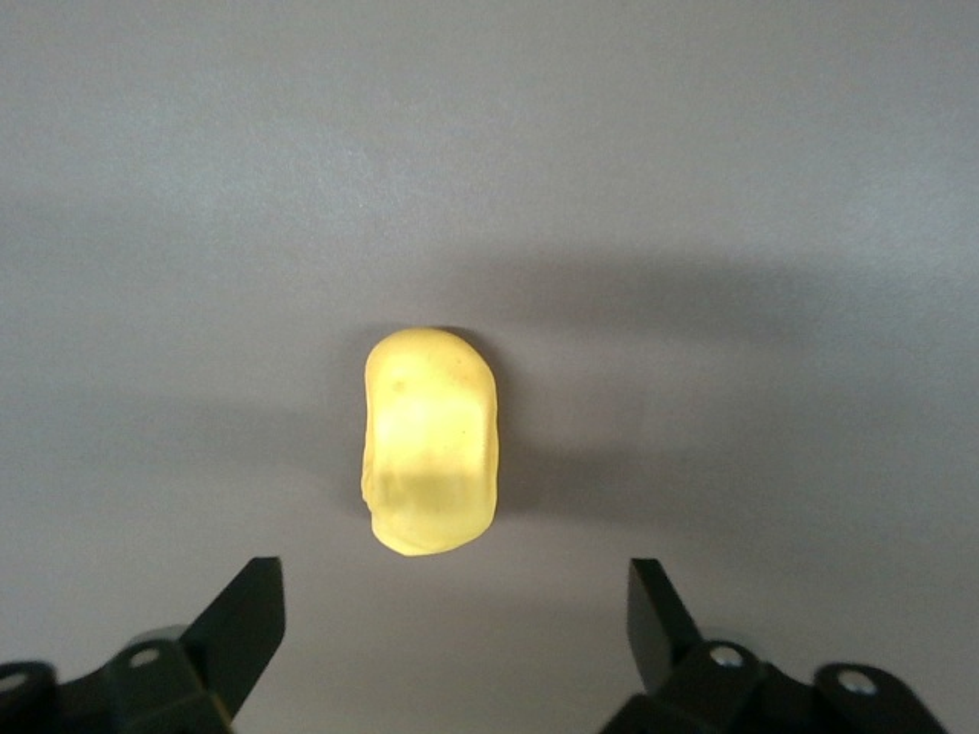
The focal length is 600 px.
### In the wrist view, how should the gripper be shifted to sit in line with the potato? I need it in cm.
left 1.2 centimeters, up 3.5 centimeters

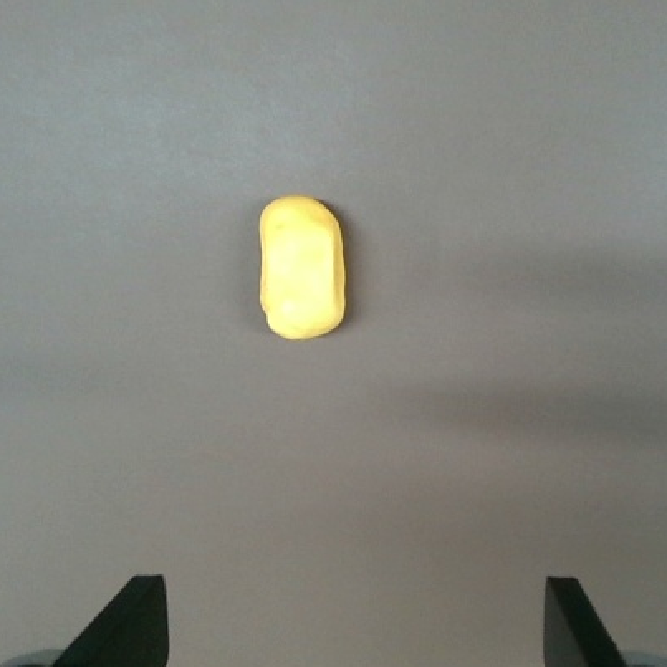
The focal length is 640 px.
### In the wrist view, how should the gripper be shifted to sit in line with the potato? I need it in cm.
left 4.8 centimeters, up 10.7 centimeters

